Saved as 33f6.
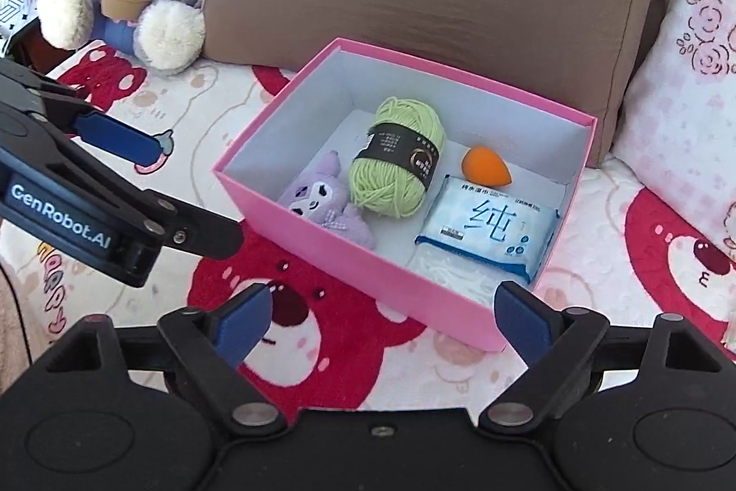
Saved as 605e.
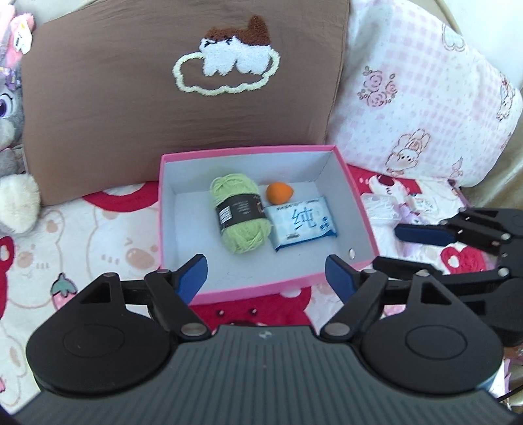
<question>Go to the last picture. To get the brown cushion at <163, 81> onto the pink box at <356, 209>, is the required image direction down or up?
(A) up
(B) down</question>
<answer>B</answer>
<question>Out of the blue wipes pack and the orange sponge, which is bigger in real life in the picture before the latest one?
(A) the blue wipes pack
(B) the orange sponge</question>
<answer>A</answer>
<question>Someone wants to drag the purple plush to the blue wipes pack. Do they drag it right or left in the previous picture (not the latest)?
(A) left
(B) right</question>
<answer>B</answer>
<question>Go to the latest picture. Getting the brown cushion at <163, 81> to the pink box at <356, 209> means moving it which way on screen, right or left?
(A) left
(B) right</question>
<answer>B</answer>
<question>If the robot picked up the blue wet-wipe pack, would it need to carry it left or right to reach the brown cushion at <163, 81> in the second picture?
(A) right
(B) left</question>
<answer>B</answer>
